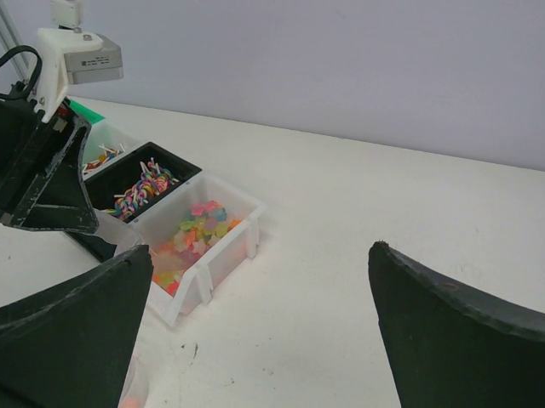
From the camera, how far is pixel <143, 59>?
28.3 in
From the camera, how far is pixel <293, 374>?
15.6 in
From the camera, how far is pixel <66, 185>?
11.6 in
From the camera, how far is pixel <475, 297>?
3.6 in
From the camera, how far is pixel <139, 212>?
18.5 in
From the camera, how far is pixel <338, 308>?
17.9 in
